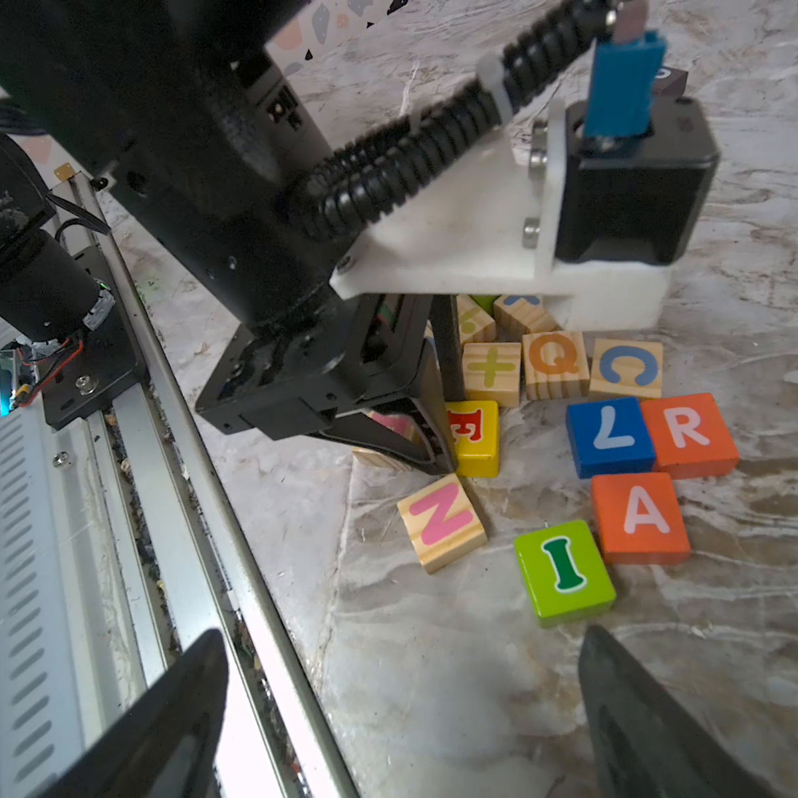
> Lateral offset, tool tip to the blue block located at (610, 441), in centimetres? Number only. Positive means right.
8.7
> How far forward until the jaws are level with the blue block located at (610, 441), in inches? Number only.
4.0
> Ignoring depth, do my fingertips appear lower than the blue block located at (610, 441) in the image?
yes
